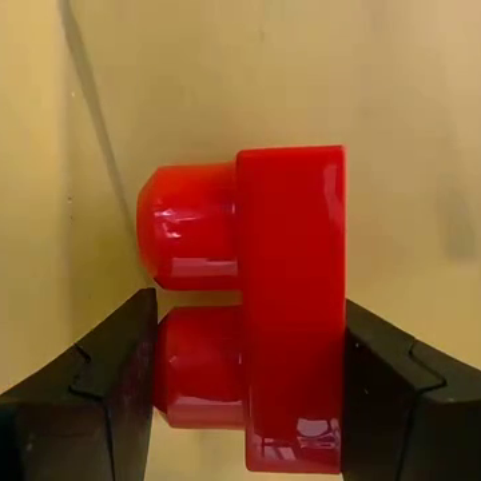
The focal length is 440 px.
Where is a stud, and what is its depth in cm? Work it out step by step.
Position in the image: (199, 368)
Edges: (199, 307), (199, 428)
Size in the image = 428 - 307 = 121 px
Real size ≈ 2.6 cm
Distance = focal length · real size / size in the image = 440 · 2.6 / 121 = 9.5 cm
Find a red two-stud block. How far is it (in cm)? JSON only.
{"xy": [261, 307], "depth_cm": 8.5}
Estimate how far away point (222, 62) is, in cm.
10.8
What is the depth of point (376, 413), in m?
0.072
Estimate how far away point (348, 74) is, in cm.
10.9
